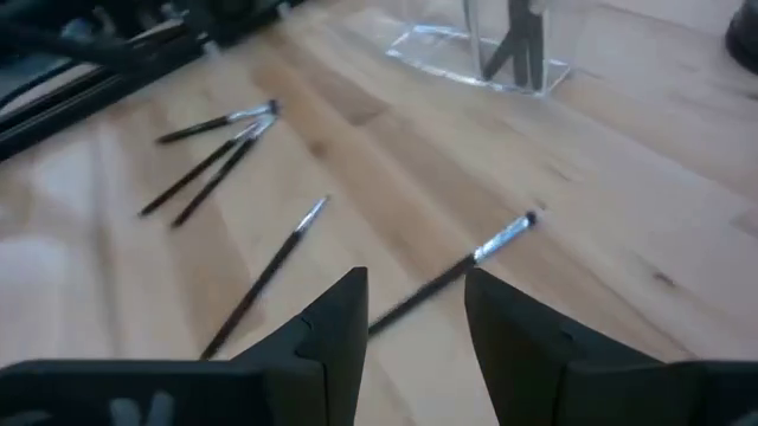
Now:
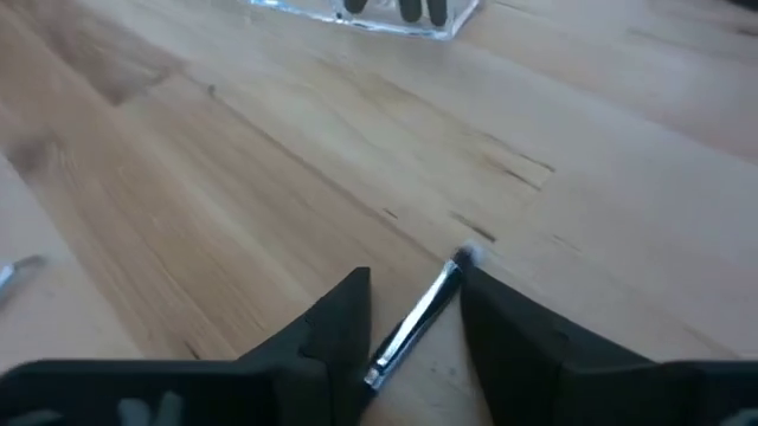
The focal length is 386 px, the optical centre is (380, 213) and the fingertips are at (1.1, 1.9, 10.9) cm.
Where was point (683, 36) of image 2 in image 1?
[710, 99]
